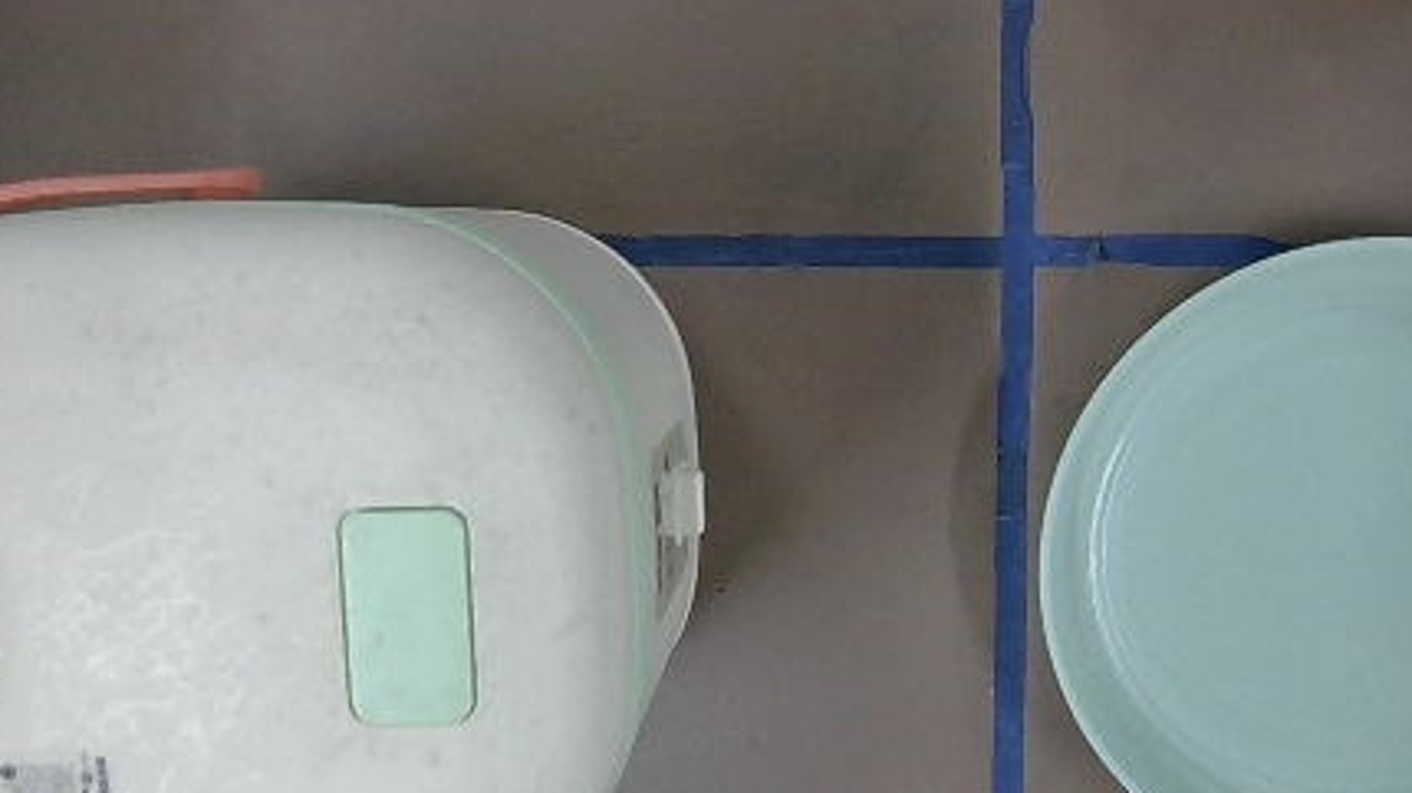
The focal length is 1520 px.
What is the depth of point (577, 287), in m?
0.355
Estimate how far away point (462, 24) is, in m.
0.478
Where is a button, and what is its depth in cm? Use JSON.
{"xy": [399, 557], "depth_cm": 30.4}
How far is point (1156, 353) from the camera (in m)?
0.456
